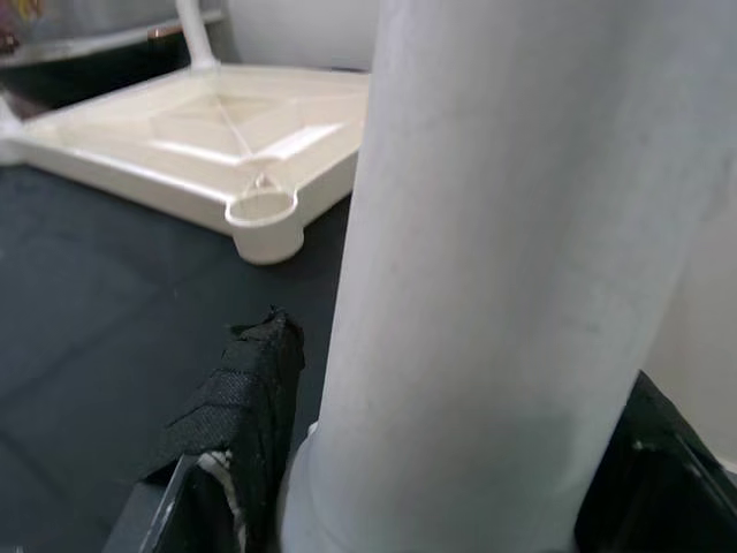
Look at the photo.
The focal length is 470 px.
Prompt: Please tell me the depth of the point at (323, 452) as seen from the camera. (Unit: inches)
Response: 3 in.

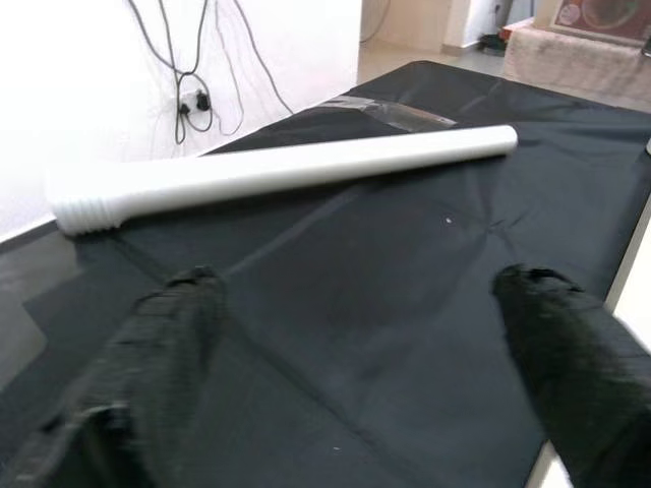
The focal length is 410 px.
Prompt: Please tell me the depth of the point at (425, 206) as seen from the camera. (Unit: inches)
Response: 14 in.

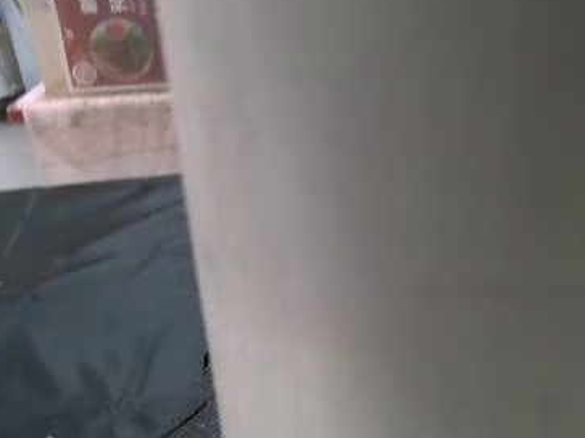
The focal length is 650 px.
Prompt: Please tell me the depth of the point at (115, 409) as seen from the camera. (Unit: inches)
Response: 15 in.

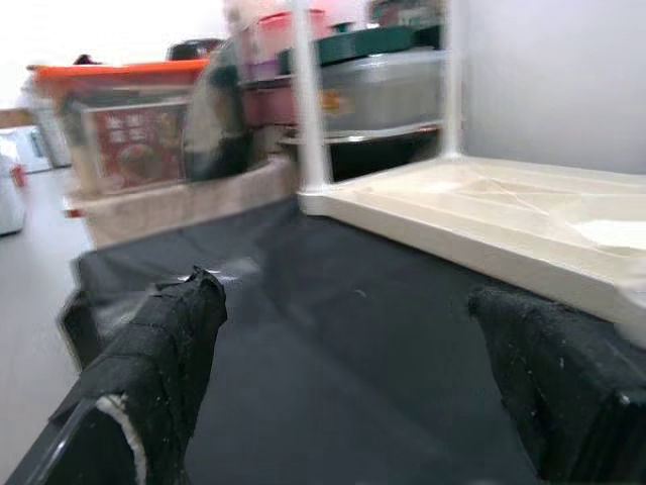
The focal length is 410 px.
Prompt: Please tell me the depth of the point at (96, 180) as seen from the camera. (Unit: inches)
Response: 38 in.

